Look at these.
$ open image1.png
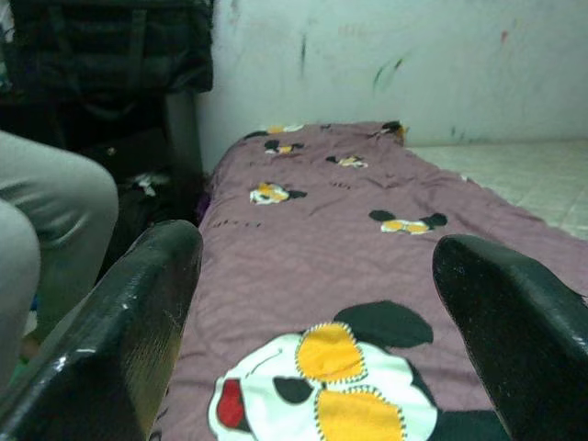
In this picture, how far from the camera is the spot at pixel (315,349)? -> 38.3 cm
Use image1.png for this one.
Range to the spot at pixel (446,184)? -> 88.1 cm
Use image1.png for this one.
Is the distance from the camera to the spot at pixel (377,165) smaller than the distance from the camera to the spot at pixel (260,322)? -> no
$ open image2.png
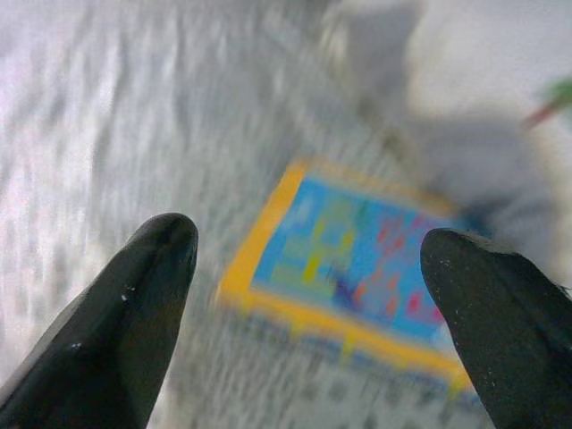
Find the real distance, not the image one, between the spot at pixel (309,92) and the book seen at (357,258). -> 24.3 cm
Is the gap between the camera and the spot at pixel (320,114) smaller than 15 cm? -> no
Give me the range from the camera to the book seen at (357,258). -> 22.4 cm
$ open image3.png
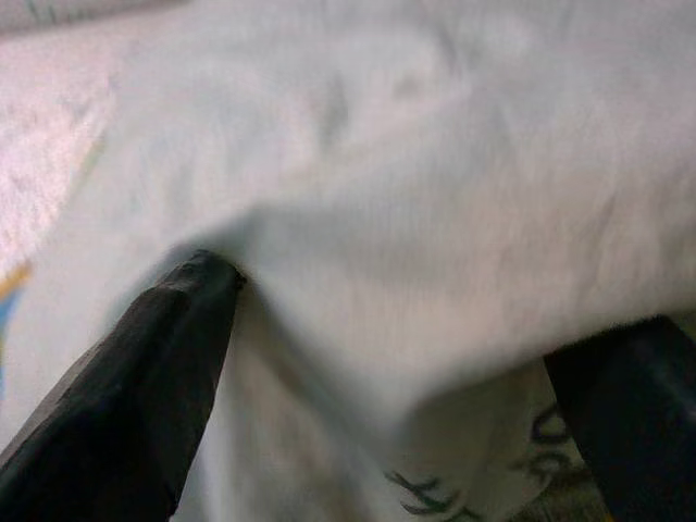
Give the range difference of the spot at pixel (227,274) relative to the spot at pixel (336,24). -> -3.6 cm
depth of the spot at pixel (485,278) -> 6.7 cm
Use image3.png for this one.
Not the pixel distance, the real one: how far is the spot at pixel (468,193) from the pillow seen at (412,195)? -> 0.9 cm
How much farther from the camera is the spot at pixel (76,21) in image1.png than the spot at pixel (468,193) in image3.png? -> 80.8 cm
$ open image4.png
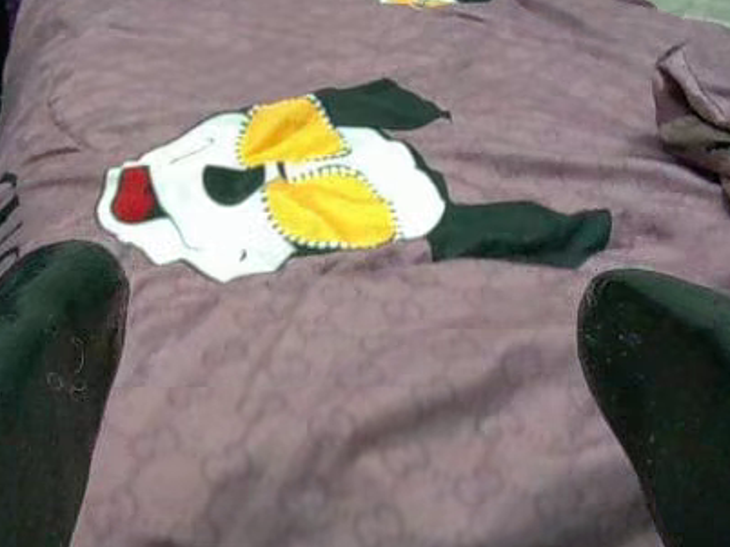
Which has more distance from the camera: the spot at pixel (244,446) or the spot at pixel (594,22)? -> the spot at pixel (594,22)
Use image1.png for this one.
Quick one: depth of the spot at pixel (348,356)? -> 37.0 cm
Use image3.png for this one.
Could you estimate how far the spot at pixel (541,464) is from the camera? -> 10.6 cm
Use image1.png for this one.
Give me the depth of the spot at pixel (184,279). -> 8.7 cm
